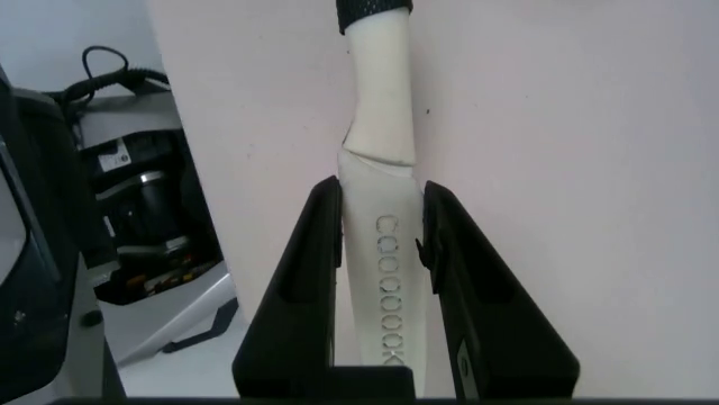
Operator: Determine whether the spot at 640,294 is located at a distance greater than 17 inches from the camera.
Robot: No
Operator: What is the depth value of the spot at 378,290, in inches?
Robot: 4.9 inches
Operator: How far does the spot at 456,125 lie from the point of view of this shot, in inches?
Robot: 8.1 inches
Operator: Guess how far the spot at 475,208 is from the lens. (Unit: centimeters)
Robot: 21.2 centimeters
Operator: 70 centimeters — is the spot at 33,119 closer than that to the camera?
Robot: Yes
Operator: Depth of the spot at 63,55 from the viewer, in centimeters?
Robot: 86.0 centimeters
